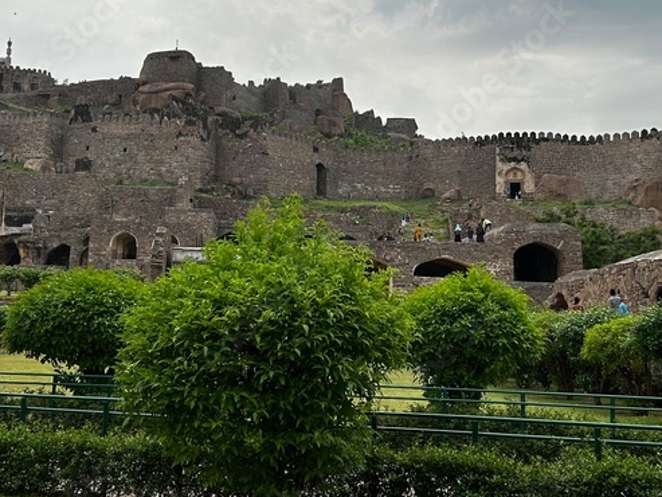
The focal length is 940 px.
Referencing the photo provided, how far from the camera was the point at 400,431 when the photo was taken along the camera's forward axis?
9.19 meters

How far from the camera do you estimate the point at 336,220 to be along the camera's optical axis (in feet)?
152

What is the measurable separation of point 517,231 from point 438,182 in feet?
67.5

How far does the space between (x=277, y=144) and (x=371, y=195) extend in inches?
287

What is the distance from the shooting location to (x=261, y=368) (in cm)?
721

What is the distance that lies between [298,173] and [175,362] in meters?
49.7

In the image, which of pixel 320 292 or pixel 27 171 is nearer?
pixel 320 292

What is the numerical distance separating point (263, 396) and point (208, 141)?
48917 mm

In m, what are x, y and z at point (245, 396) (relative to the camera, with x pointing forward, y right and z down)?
(7.14, -0.64, 1.09)

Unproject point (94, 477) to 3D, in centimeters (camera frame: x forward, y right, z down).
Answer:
(913, -223, 215)

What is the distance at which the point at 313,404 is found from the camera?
7.26 m

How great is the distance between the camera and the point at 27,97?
208 ft

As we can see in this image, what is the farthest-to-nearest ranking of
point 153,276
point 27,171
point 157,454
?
point 27,171 > point 153,276 > point 157,454

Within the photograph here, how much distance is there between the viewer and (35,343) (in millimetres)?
13500

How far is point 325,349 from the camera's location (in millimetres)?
7295

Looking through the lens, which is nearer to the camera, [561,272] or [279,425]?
[279,425]

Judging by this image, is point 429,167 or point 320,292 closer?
point 320,292

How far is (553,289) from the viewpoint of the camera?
107 feet

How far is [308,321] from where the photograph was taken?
7.25 m

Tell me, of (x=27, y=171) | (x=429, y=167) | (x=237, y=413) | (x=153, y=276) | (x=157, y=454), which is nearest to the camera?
(x=237, y=413)

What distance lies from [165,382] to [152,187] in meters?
43.1

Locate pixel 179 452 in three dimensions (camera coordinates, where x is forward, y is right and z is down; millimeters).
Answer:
(7555, -1186, 1581)

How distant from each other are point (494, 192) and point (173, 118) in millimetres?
20245
